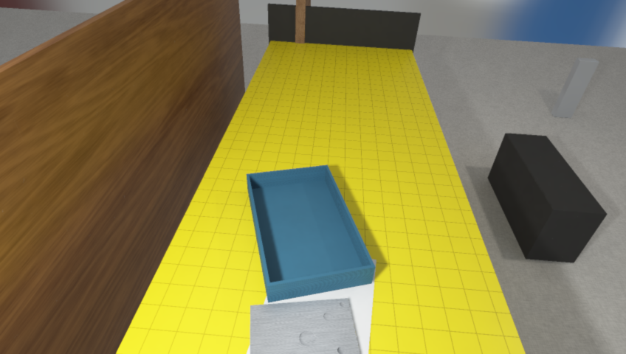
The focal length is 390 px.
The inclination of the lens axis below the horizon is 37°.
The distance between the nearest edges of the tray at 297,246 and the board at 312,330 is 0.008 m.
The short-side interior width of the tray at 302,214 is 0.220 m.
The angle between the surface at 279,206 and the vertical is 90°.
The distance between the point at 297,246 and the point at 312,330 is 0.222 m.
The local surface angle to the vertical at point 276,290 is 0°.
